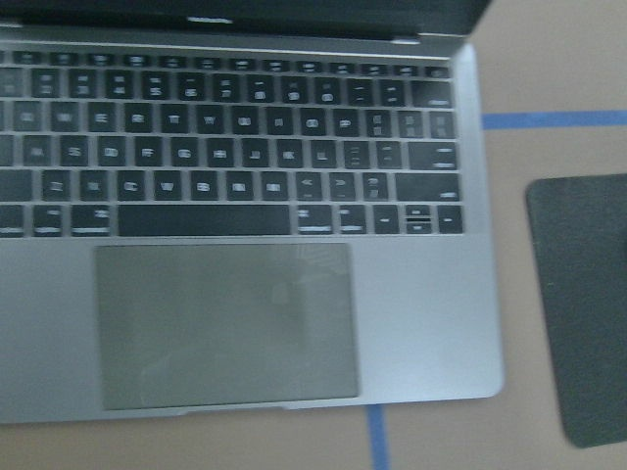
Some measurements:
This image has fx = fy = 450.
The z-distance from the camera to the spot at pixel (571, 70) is 28.4 centimeters.
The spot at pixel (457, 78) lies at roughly 27.0 centimeters from the camera.
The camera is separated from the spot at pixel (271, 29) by 26.0 centimeters.
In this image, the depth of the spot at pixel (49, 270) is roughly 24.2 centimeters.
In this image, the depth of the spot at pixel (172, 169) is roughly 25.0 centimeters.
